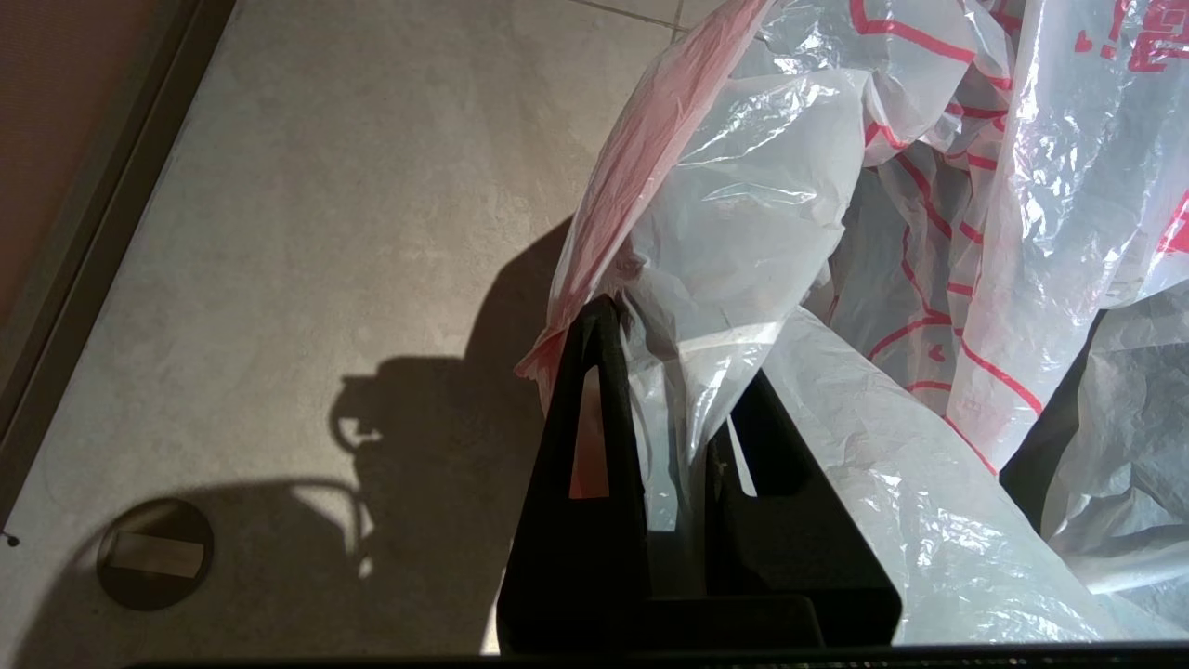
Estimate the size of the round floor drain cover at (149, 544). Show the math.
True span ≈ 6.1 cm
Opposite edges: (132, 509), (178, 601)
Span in the image = √((178 - 132)² + (601 - 509)²) = 103 px
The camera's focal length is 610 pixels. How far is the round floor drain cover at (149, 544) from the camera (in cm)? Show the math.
Distance = focal length × true span / span in the image = 610 × 6.1 / 103 = 36.1 cm
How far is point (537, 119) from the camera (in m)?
0.435
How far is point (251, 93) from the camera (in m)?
0.416
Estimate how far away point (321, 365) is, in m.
0.390
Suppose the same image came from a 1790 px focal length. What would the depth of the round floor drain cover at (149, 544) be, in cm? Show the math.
Distance = focal length × true span / span in the image = 1790 × 6.1 / 103 = 106.0 cm
